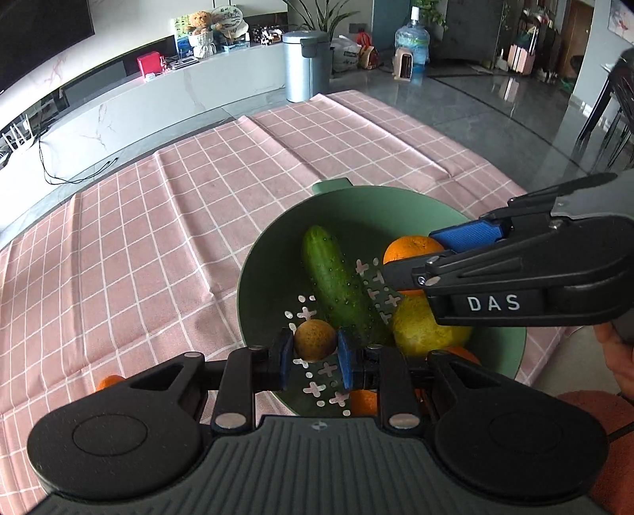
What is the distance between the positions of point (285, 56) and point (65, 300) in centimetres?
150.9

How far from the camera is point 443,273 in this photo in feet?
0.385

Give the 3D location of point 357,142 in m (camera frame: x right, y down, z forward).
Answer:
(0.061, -0.189, 0.428)

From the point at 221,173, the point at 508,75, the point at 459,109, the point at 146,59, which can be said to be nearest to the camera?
the point at 221,173

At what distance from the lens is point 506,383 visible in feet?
0.222

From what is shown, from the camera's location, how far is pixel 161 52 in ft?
3.987

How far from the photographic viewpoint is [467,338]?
18.3cm

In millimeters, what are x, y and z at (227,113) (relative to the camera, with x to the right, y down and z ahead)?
(-490, -816, 1398)

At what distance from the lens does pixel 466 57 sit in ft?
6.982

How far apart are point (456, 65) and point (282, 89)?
1.990m

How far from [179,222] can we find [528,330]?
0.409m

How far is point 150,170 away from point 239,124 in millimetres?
178

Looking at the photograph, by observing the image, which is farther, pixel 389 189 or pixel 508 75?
pixel 508 75

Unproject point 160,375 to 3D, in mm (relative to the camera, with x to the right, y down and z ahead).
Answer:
(-50, 35, 79)

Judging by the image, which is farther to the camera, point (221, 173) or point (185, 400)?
point (221, 173)

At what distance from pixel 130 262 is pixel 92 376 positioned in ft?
0.456

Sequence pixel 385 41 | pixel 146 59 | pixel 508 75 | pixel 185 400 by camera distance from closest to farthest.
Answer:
pixel 185 400, pixel 146 59, pixel 385 41, pixel 508 75

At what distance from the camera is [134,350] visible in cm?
23.0

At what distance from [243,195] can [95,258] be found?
213mm

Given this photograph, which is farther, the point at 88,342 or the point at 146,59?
the point at 146,59

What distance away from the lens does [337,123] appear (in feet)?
1.541

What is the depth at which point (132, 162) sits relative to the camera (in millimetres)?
1157

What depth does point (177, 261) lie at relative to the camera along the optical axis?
0.959 feet
